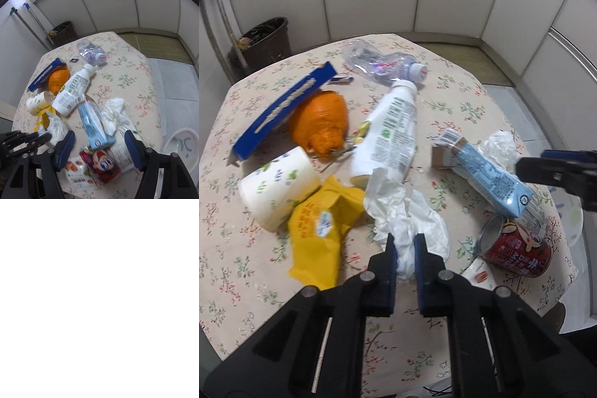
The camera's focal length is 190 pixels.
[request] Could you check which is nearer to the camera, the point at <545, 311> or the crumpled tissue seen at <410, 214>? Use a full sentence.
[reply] In the comparison between the point at <545, 311> and the crumpled tissue seen at <410, 214>, the closer to the camera is the crumpled tissue seen at <410, 214>.
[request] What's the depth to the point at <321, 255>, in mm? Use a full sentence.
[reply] The distance between the lens and the point at <321, 255> is 154mm.
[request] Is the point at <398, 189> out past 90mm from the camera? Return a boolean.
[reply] true
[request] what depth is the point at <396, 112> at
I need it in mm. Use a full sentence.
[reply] In camera coordinates, the point at <396, 112> has a depth of 203mm.
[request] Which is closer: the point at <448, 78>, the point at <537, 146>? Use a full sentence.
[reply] Weighing the point at <448, 78> against the point at <537, 146> for camera distance, the nearer is the point at <448, 78>.
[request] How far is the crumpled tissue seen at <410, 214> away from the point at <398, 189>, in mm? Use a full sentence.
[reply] The crumpled tissue seen at <410, 214> and the point at <398, 189> sit about 21mm from each other.
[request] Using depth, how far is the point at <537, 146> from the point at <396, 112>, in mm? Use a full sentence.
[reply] A string stretched from the point at <537, 146> to the point at <396, 112> would measure 660mm.
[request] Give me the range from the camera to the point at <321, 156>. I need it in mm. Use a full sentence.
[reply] In camera coordinates, the point at <321, 156> has a depth of 207mm.
